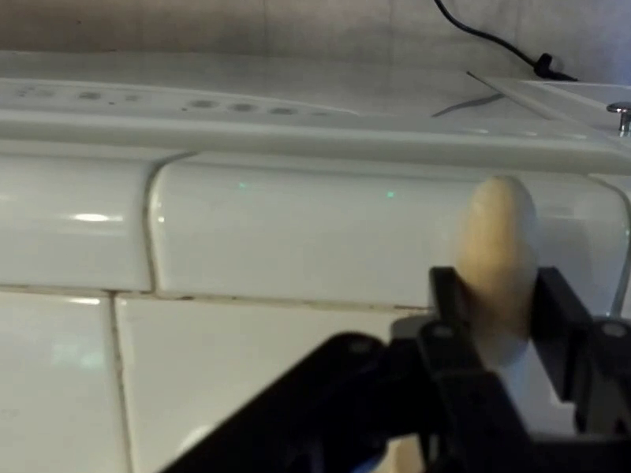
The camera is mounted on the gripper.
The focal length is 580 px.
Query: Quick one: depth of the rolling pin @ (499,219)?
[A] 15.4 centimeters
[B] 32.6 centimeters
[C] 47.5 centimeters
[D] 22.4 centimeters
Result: [A]
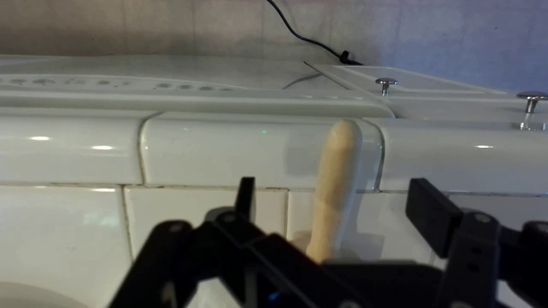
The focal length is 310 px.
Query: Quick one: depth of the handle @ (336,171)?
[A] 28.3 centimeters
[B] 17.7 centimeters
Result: [B]
